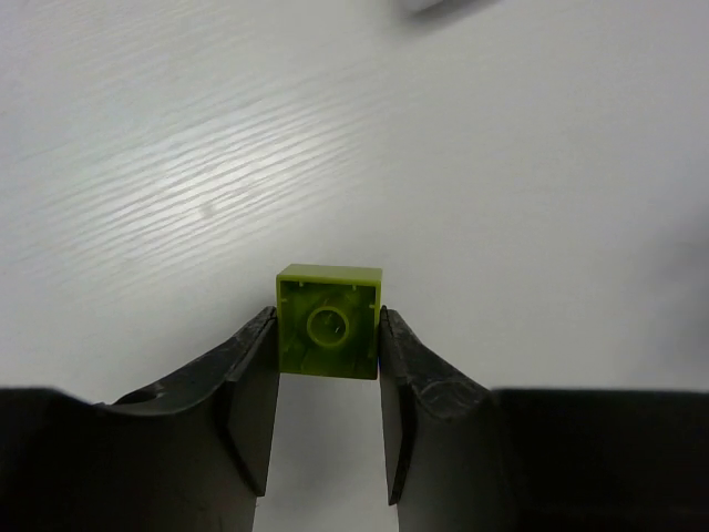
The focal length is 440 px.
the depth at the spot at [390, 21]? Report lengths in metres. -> 0.23
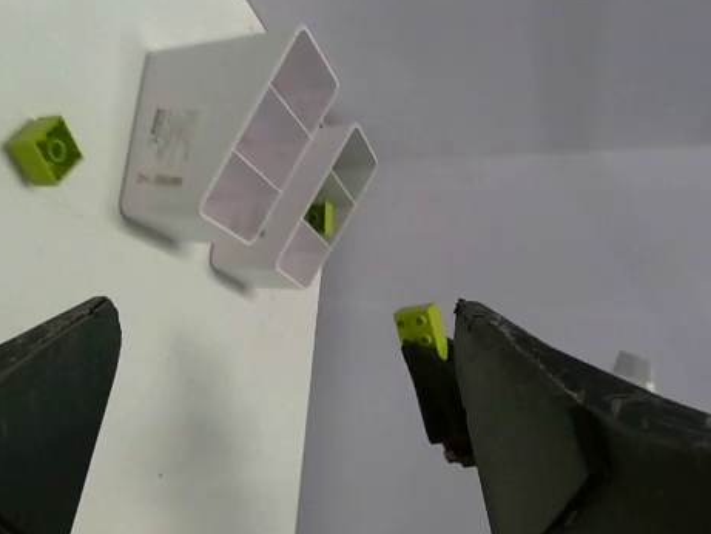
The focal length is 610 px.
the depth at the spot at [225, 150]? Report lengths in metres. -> 0.43
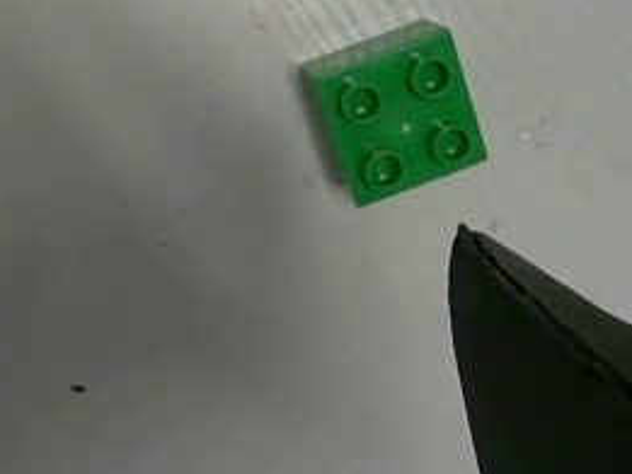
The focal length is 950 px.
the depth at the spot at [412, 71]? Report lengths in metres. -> 0.20
